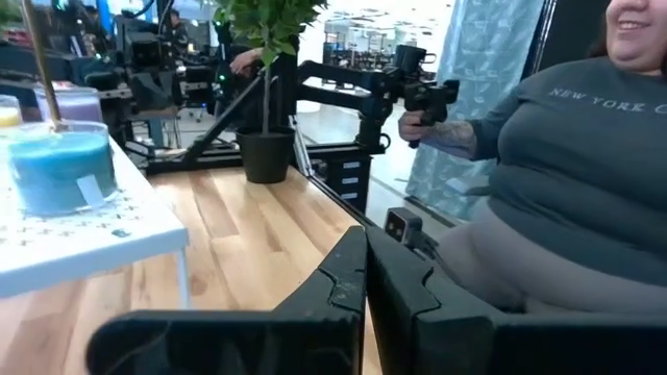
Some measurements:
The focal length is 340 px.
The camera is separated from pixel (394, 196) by 243 cm.
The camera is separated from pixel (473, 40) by 198 cm.
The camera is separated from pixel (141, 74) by 54 cm.
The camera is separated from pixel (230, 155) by 73 cm.
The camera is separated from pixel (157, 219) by 19 cm.
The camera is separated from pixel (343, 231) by 50 cm.
